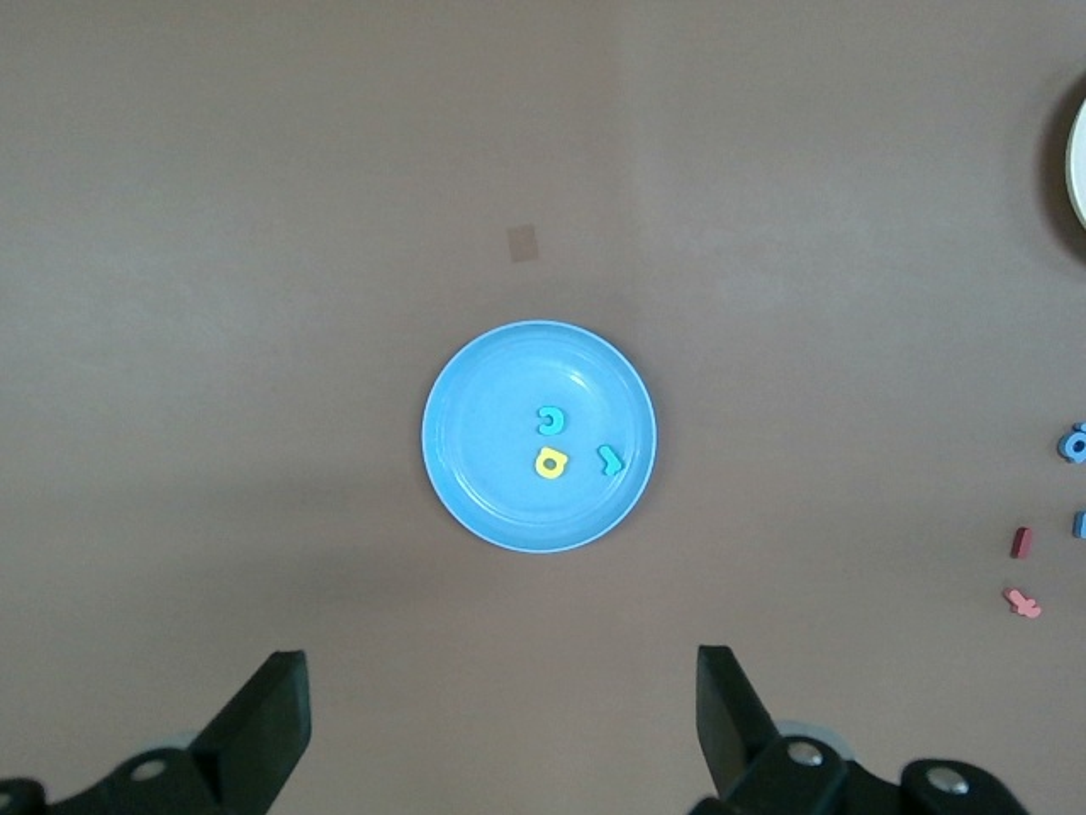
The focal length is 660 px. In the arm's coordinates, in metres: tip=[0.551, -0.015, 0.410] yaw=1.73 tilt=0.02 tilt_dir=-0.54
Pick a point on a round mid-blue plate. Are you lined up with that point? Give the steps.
Round mid-blue plate: pixel (537, 420)
Where the gripper would land: (543, 437)
Error right in the picture ≈ -0.006 m
Error up in the picture ≈ 0.015 m
Picture right, in the arm's axes = (cos(yaw), sin(yaw)) = (cos(1.73), sin(1.73)) = (-0.159, 0.987)
Picture up, in the arm's axes = (-sin(yaw), cos(yaw)) = (-0.987, -0.159)
Move = error right × picture right + error up × picture up = -0.006 × (-0.159, 0.987) + 0.015 × (-0.987, -0.159) = (-0.014, -0.008) m
Goal = tip + move = (0.551, -0.015) + (-0.014, -0.008) = (0.537, -0.023) m
Length of the move = √((-0.014)² + (-0.008)²) = 0.016 m
Lined up (within 0.02 m)? 0.016 < 0.02, so yes
